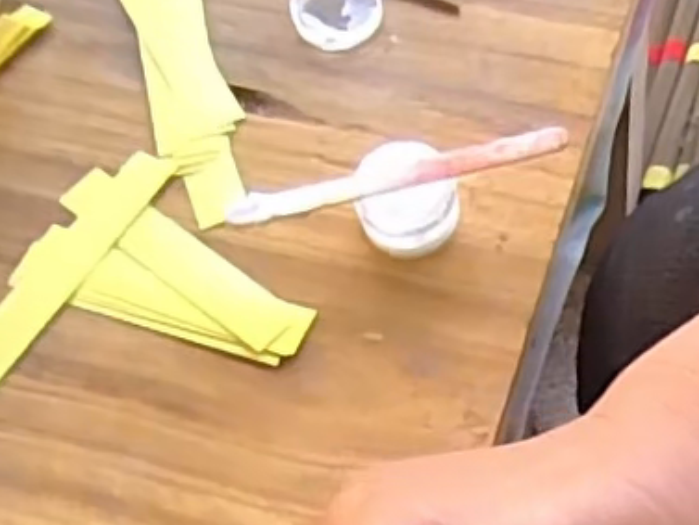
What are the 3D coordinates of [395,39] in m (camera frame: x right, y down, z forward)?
(0.021, -0.092, 0.448)

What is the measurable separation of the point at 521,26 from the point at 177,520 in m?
0.239

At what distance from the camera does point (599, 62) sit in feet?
1.388

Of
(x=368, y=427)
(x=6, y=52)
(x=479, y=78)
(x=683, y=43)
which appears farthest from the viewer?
(x=683, y=43)

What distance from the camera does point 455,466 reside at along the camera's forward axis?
0.682ft

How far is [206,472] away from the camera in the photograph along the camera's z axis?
36.4cm

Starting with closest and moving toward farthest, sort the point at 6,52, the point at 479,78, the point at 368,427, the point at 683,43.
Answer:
the point at 368,427, the point at 479,78, the point at 6,52, the point at 683,43

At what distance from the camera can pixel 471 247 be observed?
39.2 centimetres

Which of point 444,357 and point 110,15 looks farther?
point 110,15

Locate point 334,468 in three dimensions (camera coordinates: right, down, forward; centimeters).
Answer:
(-0.5, 7.0, 35.7)

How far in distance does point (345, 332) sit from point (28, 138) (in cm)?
16.3

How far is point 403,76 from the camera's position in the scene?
43.8 cm

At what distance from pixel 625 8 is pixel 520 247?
0.405 feet

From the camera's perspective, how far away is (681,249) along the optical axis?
1.142 ft

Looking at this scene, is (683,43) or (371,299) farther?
(683,43)

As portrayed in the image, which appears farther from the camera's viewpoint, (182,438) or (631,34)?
(631,34)

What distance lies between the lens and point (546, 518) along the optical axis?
0.174m

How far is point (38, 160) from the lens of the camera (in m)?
0.451

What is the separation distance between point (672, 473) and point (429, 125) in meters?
0.262

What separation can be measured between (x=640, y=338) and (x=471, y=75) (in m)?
0.135

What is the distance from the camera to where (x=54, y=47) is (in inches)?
18.91

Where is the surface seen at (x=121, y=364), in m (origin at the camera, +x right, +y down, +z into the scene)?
(-0.079, 0.037, 0.393)

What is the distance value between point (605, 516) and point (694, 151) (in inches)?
27.51
